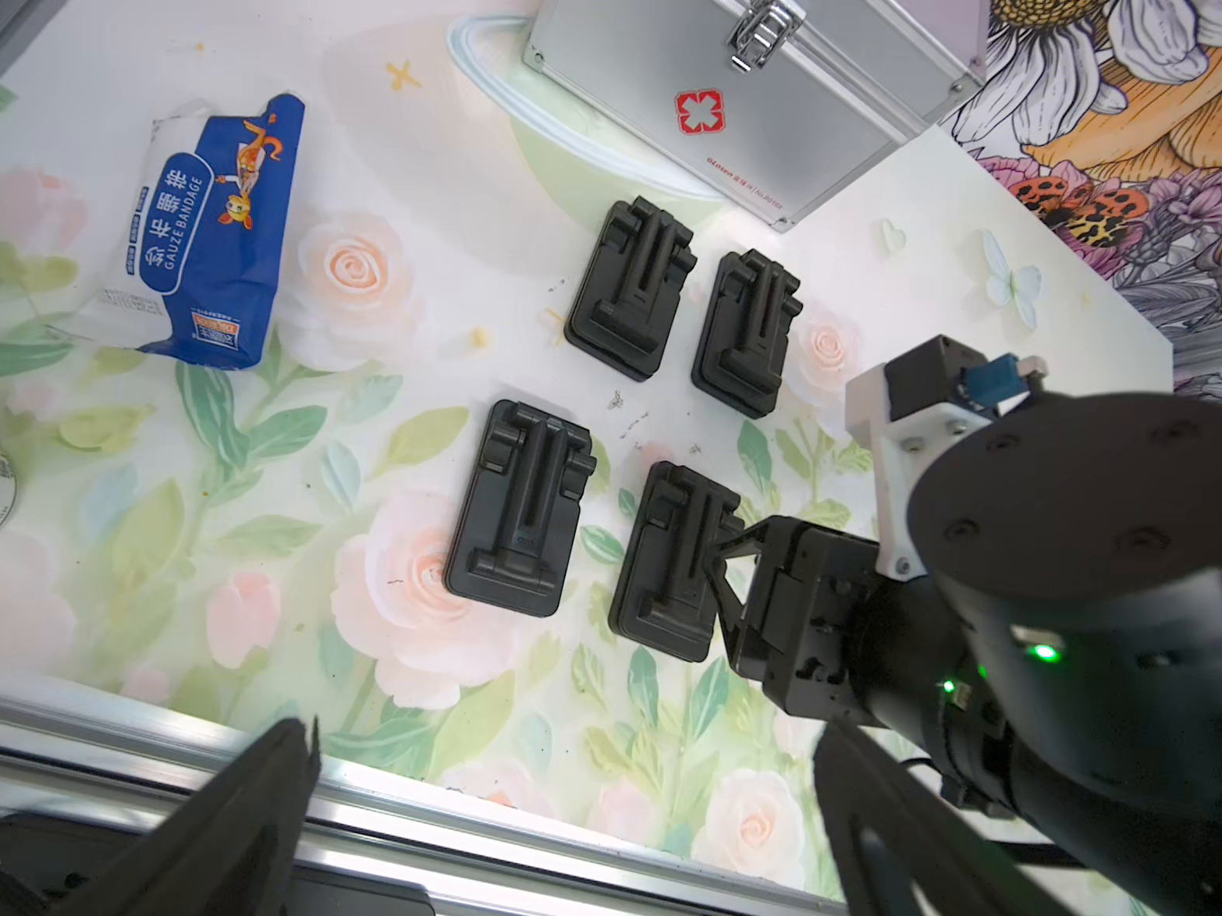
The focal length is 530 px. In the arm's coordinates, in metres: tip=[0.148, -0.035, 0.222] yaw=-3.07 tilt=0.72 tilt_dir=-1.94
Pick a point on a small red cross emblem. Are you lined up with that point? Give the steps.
Small red cross emblem: at (702, 108)
Where the gripper would land, going straight down: (432, 613)
Error right in the picture ≈ 0.170 m
Error up in the picture ≈ 0.324 m
Picture right, in the arm's axes = (cos(yaw), sin(yaw)) = (cos(-3.07), sin(-3.07)) = (-0.997, -0.072)
Picture up, in the arm's axes = (-sin(yaw), cos(yaw)) = (0.072, -0.997)
Move = error right × picture right + error up × picture up = 0.170 × (-0.997, -0.072) + 0.324 × (0.072, -0.997) = (-0.146, -0.335) m
New position = tip + move = (0.148, -0.035) + (-0.146, -0.335) = (0.002, -0.370) m
Length of the move = √((-0.146)² + (-0.335)²) = 0.365 m
Lined up (within 0.02 m)? 0.365 ≥ 0.02, so no
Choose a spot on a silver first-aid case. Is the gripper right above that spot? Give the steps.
Silver first-aid case: at (775, 92)
Where the gripper would land, going straight down: (432, 613)
Error right in the picture ≈ 0.200 m
Error up in the picture ≈ 0.314 m
Picture right, in the arm's axes = (cos(yaw), sin(yaw)) = (cos(-3.07), sin(-3.07)) = (-0.997, -0.072)
Picture up, in the arm's axes = (-sin(yaw), cos(yaw)) = (0.072, -0.997)
Move = error right × picture right + error up × picture up = 0.200 × (-0.997, -0.072) + 0.314 × (0.072, -0.997) = (-0.177, -0.327) m
New position = tip + move = (0.148, -0.035) + (-0.177, -0.327) = (-0.029, -0.362) m
Length of the move = √((-0.177)² + (-0.327)²) = 0.372 m
Lined up (within 0.02 m)? 0.372 ≥ 0.02, so no
